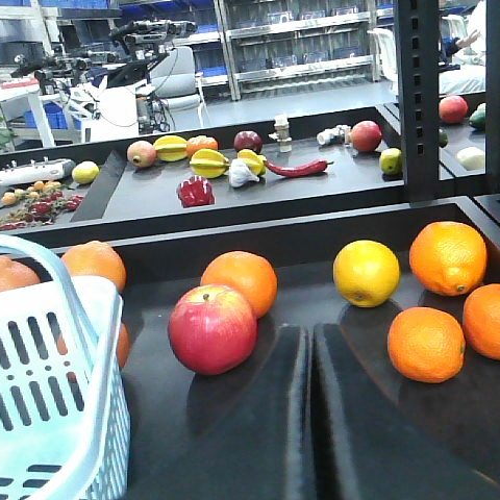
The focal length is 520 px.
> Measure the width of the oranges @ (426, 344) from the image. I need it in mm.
72
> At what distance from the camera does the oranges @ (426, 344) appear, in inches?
18.9
